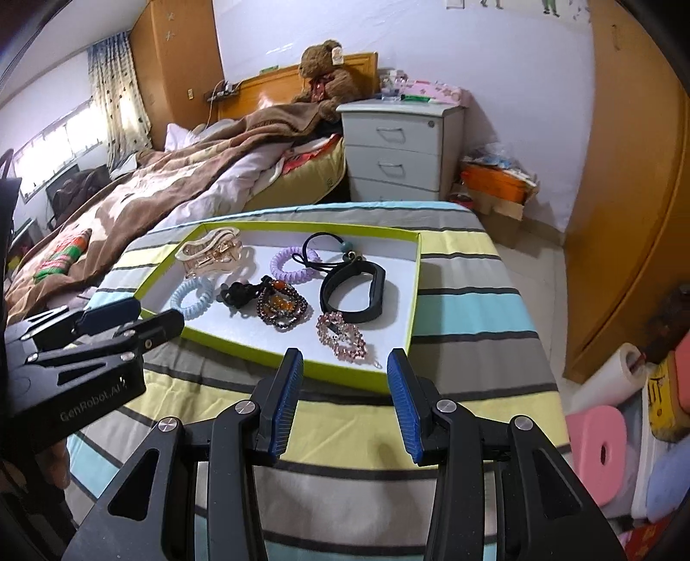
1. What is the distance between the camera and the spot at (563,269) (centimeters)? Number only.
90.4
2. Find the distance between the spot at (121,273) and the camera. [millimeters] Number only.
319
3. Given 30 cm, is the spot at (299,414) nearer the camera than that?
yes
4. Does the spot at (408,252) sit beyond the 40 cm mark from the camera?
no
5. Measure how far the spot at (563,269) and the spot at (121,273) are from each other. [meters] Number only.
1.488
